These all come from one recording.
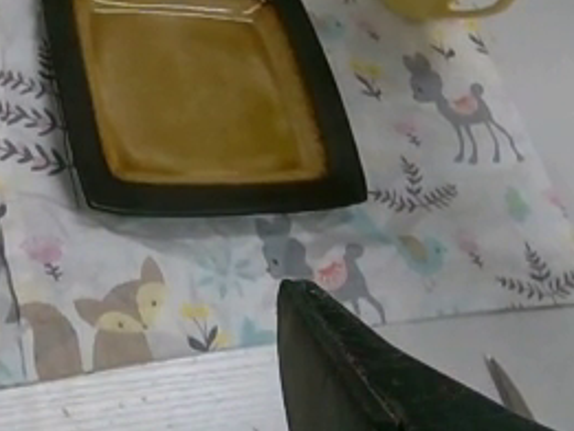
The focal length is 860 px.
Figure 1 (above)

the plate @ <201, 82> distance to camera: 22.5 inches.
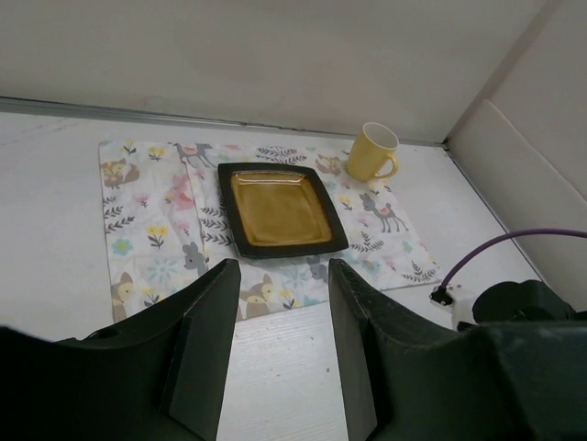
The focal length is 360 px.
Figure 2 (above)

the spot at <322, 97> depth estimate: 30.9 inches.
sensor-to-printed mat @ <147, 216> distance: 20.9 inches.
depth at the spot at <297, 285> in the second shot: 21.4 inches.
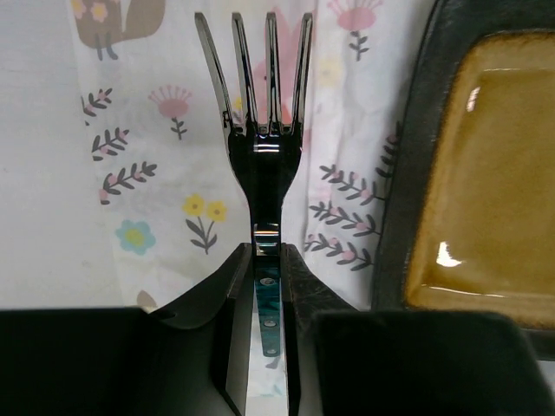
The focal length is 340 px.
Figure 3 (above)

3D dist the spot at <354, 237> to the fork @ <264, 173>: 4.2 inches.
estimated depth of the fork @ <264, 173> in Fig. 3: 4.7 inches.
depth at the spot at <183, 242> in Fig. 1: 20.0 inches.
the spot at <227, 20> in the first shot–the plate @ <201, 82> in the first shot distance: 2.5 inches.
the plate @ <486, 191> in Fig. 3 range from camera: 7.4 inches.
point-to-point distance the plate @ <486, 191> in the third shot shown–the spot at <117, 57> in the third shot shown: 8.4 inches.
